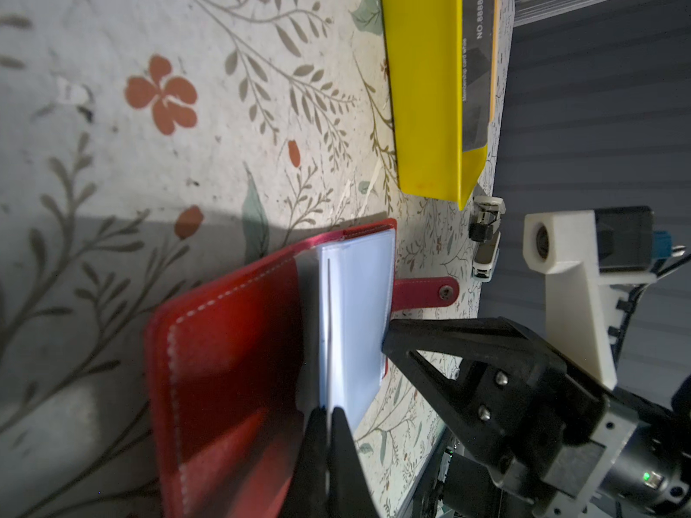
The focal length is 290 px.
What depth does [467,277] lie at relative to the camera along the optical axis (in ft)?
1.55

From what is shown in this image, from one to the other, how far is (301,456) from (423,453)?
343mm

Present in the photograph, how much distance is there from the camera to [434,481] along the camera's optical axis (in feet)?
1.23

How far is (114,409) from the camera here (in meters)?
0.07

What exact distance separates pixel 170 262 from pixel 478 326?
0.17 meters

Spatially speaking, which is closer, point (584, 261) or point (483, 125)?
point (584, 261)

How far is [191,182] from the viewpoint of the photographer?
0.251 ft

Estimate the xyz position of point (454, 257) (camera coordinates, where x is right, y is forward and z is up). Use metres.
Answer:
(0.137, 0.381, 0.001)

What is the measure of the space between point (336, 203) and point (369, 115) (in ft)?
0.17

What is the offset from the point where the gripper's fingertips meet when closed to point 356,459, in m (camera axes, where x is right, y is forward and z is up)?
(0.010, -0.022, 0.004)

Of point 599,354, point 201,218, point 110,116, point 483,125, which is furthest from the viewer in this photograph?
point 483,125

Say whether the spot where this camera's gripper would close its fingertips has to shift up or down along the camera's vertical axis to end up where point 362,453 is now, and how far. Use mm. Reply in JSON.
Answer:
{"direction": "down", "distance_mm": 72}

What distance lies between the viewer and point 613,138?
1.853 feet

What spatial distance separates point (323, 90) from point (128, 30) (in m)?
0.07

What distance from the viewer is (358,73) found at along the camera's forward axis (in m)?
0.14

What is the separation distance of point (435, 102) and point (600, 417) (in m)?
0.15

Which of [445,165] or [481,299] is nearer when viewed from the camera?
[445,165]

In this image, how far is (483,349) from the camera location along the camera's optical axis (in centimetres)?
15.5

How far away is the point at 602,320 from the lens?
150mm

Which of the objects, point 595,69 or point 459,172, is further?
point 595,69

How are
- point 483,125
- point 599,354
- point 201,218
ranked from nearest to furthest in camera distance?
point 201,218, point 599,354, point 483,125

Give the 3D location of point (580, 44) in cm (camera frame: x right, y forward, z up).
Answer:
(44.5, 58.9, 38.4)

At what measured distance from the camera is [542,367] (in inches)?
5.73

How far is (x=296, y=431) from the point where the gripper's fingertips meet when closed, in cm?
2.1

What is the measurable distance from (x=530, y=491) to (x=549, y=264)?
0.332 ft

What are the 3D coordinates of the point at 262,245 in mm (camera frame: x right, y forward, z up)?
(-30, 101, 4)

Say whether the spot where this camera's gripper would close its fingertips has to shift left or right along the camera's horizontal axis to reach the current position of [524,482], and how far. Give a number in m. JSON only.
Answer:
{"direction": "right", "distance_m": 0.089}
